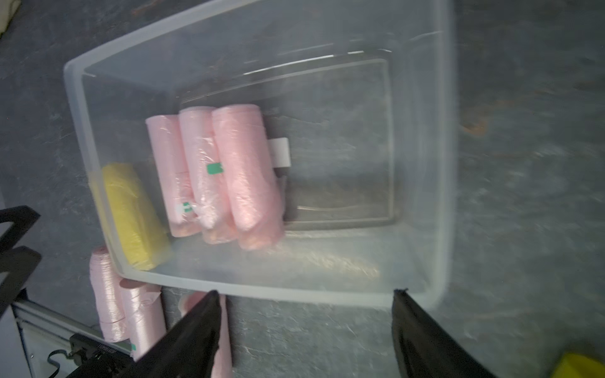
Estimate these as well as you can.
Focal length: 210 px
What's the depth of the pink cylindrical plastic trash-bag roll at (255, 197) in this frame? 20.5 centimetres
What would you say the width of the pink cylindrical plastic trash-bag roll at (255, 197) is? 4.8 centimetres
